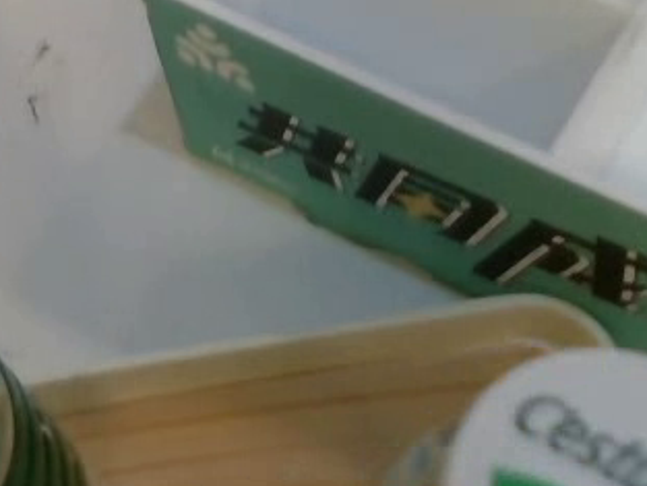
For this image, determine the depth of the spot at pixel (118, 23). [millimetres] Leave out the unit. -> 391
the camera and the spot at pixel (645, 274) more than 460 millimeters apart? True or false? -> false
What's the z-distance of the spot at pixel (9, 54) from the camera, in millimetres? Leave out the unit. -> 390
Less than 200 millimeters between the lens and the spot at pixel (127, 176)? True or false? -> false
Estimate depth: the spot at pixel (399, 422). [millimetres] Leave out the unit. -> 326
Please tell me the depth of the spot at pixel (255, 170) as seen from the camera. [millimetres] Leave out the unit. -> 350
Depth of the spot at pixel (261, 410) from the viewer, in millimetres? Leave out the unit. -> 330
